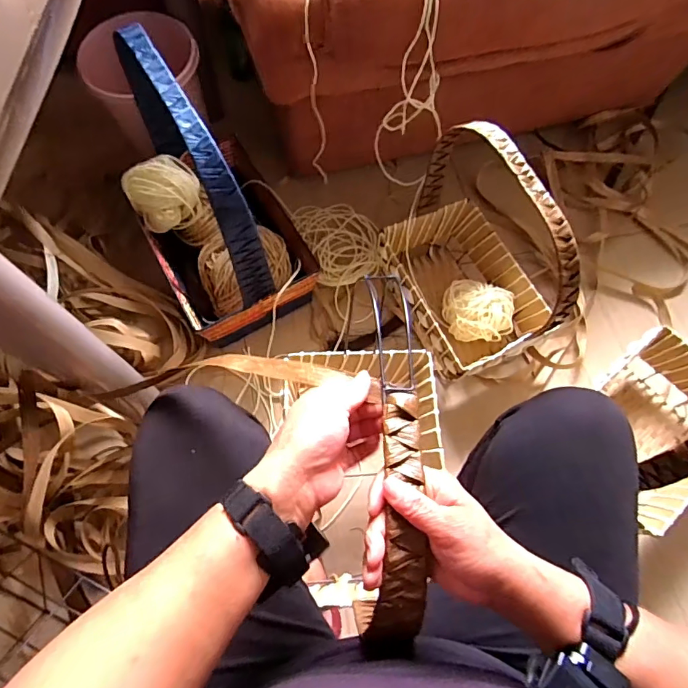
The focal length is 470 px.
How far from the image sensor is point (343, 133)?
3.570 ft

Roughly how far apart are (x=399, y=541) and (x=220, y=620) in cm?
13.9

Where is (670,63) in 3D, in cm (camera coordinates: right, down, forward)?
(78.5, -67.4, 112.1)

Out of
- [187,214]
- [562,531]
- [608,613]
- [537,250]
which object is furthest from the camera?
[537,250]

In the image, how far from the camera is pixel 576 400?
528mm

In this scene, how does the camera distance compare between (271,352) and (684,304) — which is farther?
(684,304)

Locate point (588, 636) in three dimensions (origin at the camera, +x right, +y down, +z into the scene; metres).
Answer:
(0.165, 0.198, 0.316)

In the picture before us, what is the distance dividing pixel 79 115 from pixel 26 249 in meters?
0.354

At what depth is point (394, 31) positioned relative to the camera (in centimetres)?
73.0

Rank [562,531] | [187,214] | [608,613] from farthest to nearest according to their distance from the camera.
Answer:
[187,214] → [562,531] → [608,613]

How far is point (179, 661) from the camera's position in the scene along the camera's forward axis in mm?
278

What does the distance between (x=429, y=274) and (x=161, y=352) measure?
63.1 centimetres

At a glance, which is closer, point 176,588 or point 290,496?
point 176,588

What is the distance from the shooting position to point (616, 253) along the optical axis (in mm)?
1229

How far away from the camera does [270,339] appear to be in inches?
39.76

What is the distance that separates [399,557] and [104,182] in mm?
1169

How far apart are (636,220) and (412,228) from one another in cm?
62.7

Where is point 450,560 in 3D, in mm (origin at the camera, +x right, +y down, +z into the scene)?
(76, 154, 332)

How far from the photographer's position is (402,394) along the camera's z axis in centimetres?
39.8

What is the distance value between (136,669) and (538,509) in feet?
1.284

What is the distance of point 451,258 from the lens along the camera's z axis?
1.142 meters

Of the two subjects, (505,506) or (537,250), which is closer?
(505,506)

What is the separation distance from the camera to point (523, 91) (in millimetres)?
1137
